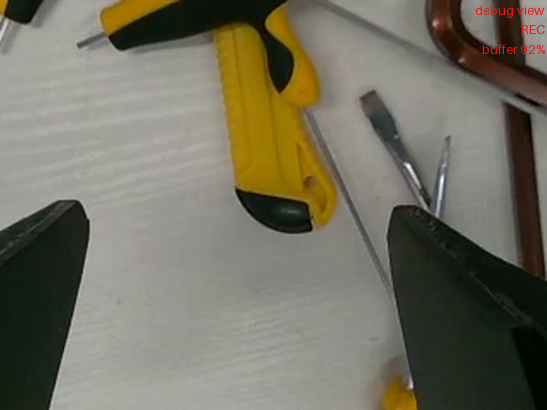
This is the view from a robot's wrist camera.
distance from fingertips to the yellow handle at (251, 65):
73 mm
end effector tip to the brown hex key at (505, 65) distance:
114 mm
